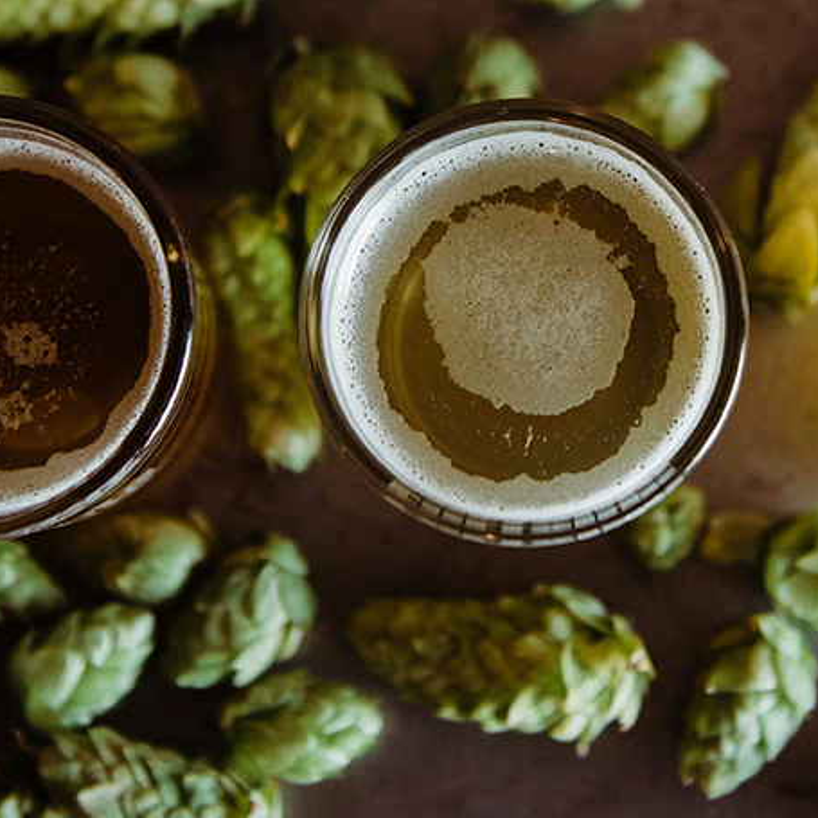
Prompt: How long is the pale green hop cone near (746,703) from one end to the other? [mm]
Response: 31

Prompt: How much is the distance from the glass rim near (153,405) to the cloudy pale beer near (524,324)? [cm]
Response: 5.4

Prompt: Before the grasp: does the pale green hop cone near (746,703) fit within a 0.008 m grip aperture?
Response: no

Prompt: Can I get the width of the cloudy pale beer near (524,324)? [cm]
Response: 6.5

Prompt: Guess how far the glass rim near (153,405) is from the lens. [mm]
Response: 190

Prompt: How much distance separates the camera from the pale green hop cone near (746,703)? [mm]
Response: 216

